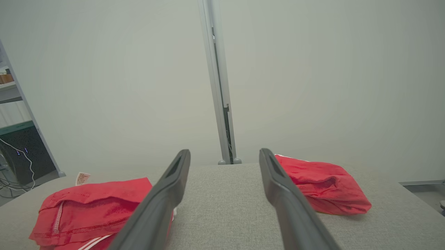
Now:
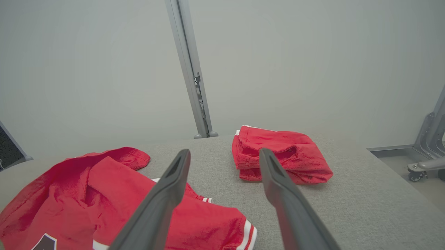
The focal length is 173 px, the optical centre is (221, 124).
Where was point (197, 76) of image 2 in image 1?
[226, 107]
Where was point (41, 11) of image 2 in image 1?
[96, 46]
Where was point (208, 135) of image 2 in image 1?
[232, 162]
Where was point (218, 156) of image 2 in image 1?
[252, 183]
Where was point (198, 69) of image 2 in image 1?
[228, 101]
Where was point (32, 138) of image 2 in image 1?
[68, 156]
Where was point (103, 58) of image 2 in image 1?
[144, 88]
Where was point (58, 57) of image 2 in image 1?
[105, 85]
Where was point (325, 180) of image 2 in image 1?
[365, 210]
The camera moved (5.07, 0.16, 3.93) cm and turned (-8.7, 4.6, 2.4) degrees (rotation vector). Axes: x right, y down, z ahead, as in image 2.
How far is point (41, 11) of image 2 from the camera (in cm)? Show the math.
In image 1: (96, 46)
Lens distortion: too large to triangulate
Estimated depth ~ 57.1 cm
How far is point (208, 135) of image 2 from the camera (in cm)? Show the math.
In image 1: (232, 162)
Lens distortion: small
With the camera's turn undone = (232, 162) rotated by (8.7, -4.6, -2.4) degrees = (219, 135)
Disparity in x = 219 - 208 = 11 px
Pixels from centre = 219 - 221 = -2 px
Depth = (focal length * move right - pixels from centre * move ahead) / disparity = (173 * 5.07 - (-2) * 3.93) / 11 = (877.11 - (-7.86)) / 11 = 884.97 / 11 = 80.5 cm
